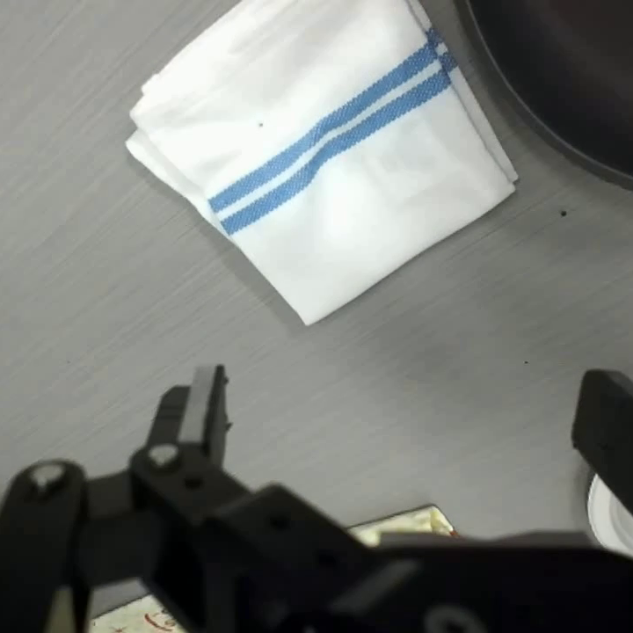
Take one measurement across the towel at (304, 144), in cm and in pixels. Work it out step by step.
Physical span ≈ 15.6 cm
Edges: (199, 213), (447, 52)
Apparent span = √((447 − 199)² + (213 − 52)²) = 296 px
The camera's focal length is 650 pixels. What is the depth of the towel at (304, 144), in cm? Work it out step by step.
Distance from the camera = focal length × physical span ÷ apparent span = 650 × 15.6 ÷ 296 = 34.3 cm
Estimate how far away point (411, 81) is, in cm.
31.9
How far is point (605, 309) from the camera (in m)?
0.402
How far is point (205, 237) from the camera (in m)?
0.388
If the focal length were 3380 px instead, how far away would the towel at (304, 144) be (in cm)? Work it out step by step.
Distance from the camera = focal length × physical span ÷ apparent span = 3380 × 15.6 ÷ 296 = 178.1 cm
